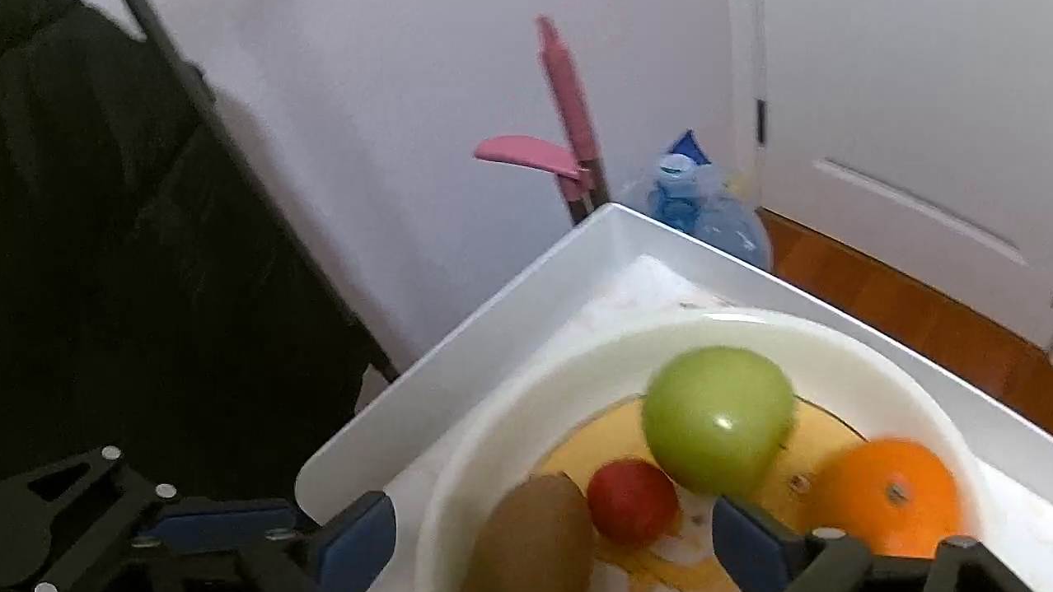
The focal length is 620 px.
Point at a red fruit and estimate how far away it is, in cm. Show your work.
Pixel: (630, 495)
Endpoints: (624, 458), (641, 546)
Span in the image = √((641 - 624)² + (546 - 458)²) = 90 px
Actual span ≈ 3.2 cm
Distance = focal length × actual span / span in the image = 620 × 3.2 / 90 = 22.0 cm
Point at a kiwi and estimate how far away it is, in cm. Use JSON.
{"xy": [530, 572], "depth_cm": 17.5}
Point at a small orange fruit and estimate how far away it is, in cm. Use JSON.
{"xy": [886, 491], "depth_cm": 16.5}
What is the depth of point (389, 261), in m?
0.798
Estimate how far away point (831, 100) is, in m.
1.015
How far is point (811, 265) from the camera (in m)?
1.253
